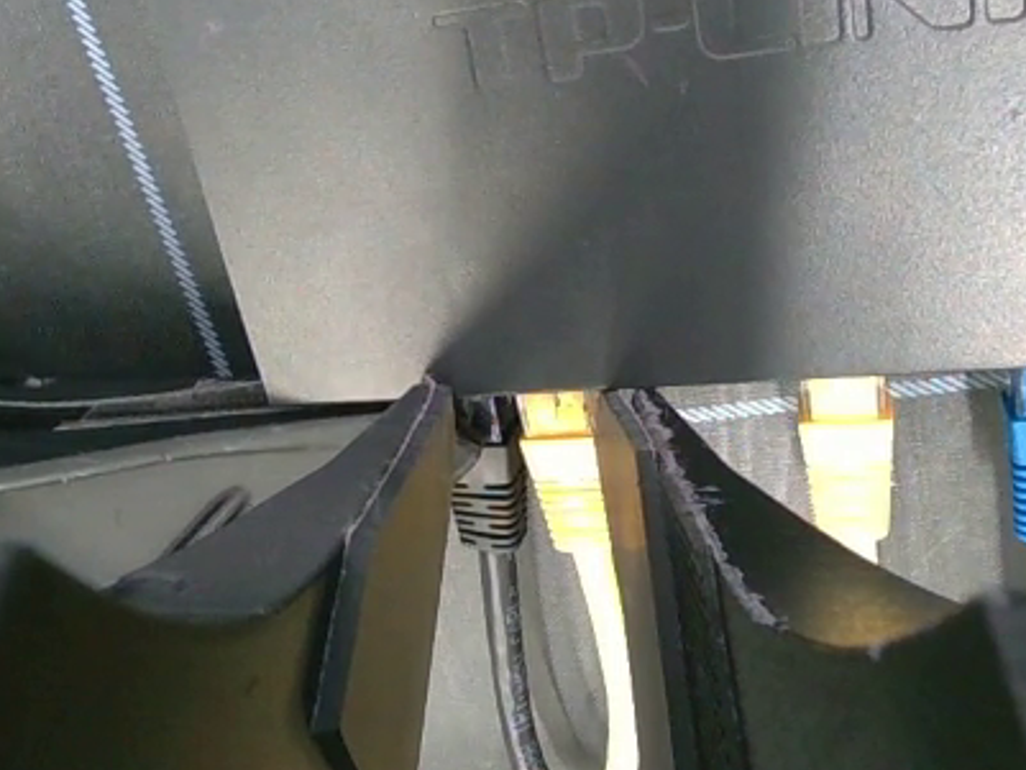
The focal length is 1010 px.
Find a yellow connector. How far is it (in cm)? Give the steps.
Pixel: (845, 415)
Edge pixels: (807, 469), (891, 469)
Apparent span = 891 − 807 = 84 px
Actual span ≈ 1.2 cm
Depth = focal length × actual span / apparent span = 1010 × 1.2 / 84 = 14.4 cm
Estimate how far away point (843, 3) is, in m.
0.113
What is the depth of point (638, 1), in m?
0.118
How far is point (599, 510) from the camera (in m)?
0.165
